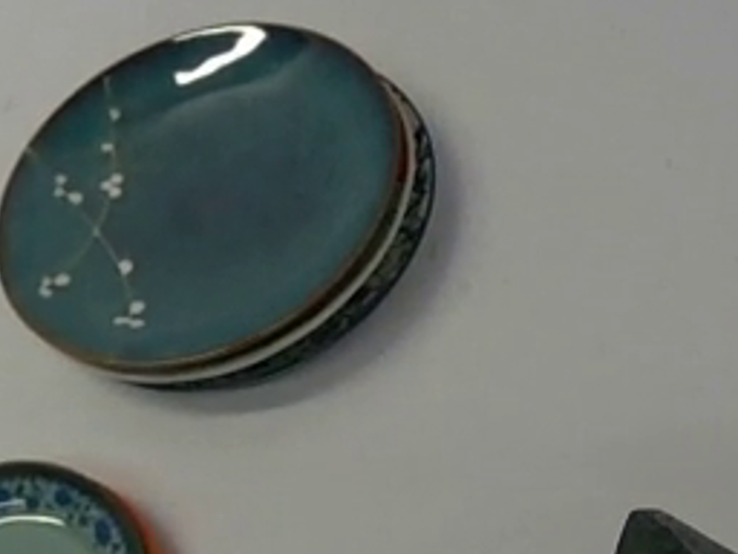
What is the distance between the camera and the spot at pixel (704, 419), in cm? Close to 48.4 cm.
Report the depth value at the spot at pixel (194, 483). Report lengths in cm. The spot at pixel (194, 483) sits about 52.7 cm away.
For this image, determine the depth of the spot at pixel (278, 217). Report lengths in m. 0.571 m, roughly.
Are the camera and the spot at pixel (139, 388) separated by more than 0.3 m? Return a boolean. True
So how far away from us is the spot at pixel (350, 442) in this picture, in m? Close to 0.519 m.
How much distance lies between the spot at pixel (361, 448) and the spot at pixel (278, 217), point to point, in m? My estimate is 0.128 m.
